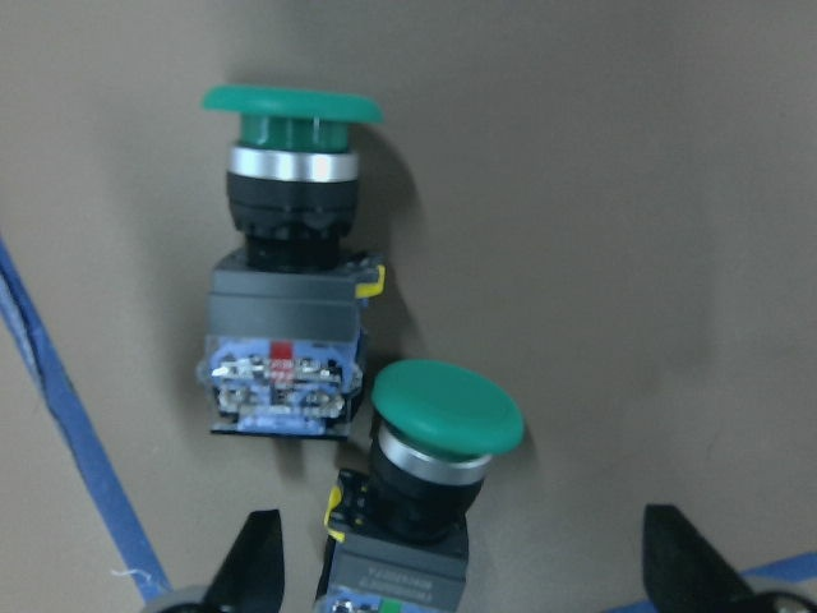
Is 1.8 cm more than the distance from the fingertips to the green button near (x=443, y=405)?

nope

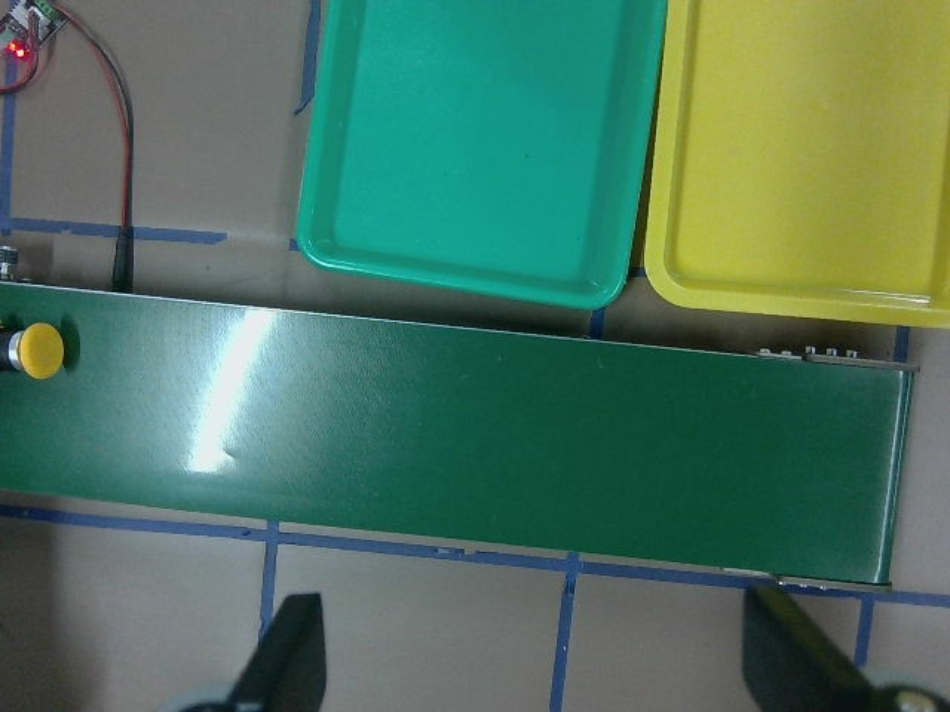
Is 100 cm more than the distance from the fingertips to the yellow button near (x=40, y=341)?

yep

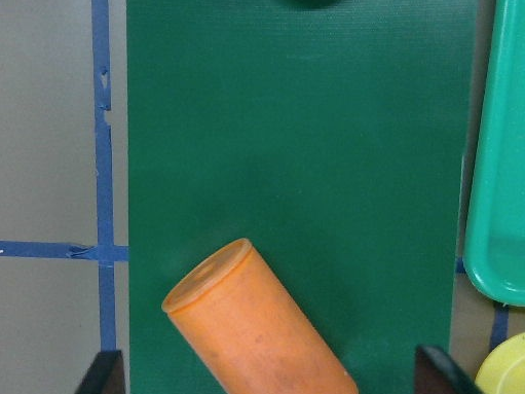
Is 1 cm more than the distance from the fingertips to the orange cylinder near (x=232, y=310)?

nope

